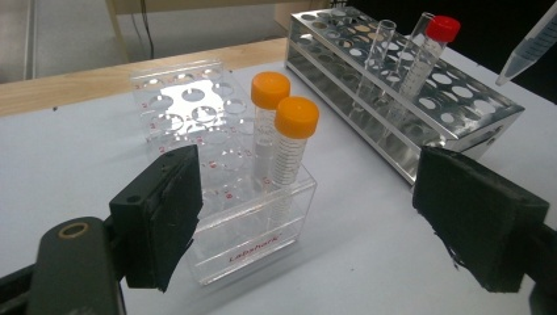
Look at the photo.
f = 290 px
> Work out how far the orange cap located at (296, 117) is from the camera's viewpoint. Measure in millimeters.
133
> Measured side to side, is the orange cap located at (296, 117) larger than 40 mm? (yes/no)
no
